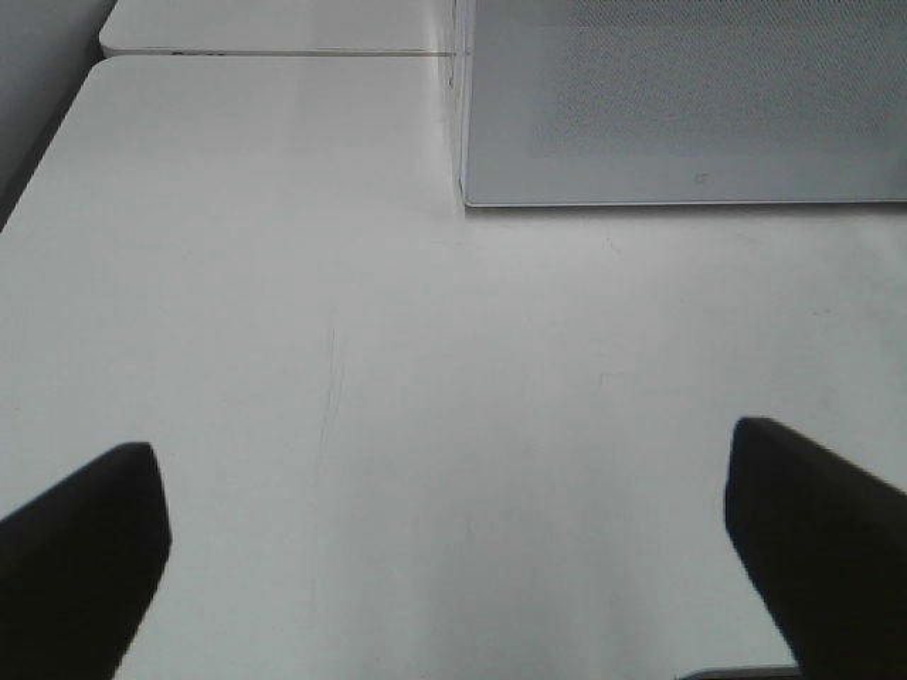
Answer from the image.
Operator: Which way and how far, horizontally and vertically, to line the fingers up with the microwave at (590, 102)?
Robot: Right by 99 mm / up by 35 mm
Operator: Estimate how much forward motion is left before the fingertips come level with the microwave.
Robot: Roughly 388 mm
